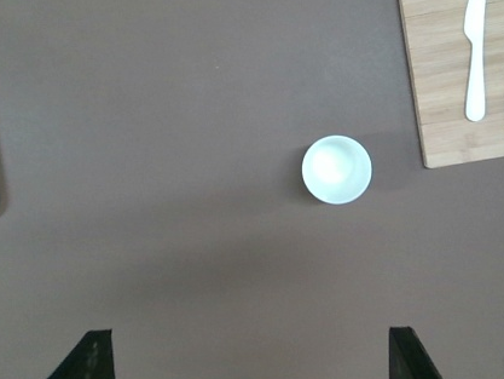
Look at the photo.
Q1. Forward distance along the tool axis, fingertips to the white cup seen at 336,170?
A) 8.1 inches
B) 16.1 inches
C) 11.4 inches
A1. B

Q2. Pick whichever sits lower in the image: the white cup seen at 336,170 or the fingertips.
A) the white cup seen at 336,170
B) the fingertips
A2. B

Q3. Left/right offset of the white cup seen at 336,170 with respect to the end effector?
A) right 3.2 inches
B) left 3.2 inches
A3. A

